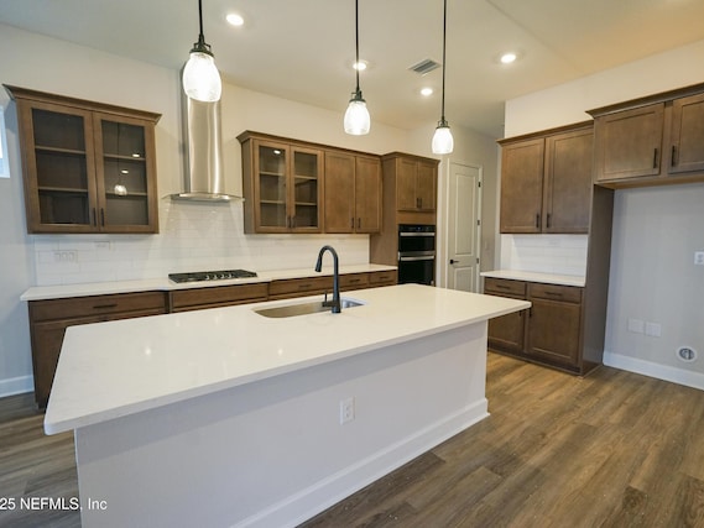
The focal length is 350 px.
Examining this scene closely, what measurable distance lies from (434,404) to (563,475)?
765mm

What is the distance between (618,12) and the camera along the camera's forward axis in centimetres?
234

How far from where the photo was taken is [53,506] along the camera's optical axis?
5.81ft

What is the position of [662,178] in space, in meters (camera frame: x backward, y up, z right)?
(-2.66, 0.68, 2.46)

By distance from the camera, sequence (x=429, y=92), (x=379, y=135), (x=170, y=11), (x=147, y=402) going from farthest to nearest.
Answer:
(x=379, y=135) → (x=429, y=92) → (x=170, y=11) → (x=147, y=402)

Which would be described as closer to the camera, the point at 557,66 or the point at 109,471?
the point at 109,471

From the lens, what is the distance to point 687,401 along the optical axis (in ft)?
8.69

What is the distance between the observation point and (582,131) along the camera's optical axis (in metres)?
3.17

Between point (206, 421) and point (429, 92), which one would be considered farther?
point (429, 92)

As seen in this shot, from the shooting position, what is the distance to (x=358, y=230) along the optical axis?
172 inches

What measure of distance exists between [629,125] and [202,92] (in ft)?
10.5

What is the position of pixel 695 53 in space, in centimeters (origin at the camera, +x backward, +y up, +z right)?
(-270, 170, 278)

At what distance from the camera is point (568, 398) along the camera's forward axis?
274 centimetres

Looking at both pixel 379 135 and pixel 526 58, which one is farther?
pixel 379 135

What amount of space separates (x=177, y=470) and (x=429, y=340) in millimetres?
1376

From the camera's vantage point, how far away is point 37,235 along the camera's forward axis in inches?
116

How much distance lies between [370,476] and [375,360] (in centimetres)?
63

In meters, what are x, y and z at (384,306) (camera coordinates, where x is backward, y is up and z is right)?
(-2.18, -0.26, 0.21)

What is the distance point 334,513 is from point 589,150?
350 centimetres

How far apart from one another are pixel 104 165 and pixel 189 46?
1.21m

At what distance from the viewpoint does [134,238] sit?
3.28m

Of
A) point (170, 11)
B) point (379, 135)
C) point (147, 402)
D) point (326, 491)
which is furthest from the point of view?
point (379, 135)

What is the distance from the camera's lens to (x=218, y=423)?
4.47 ft
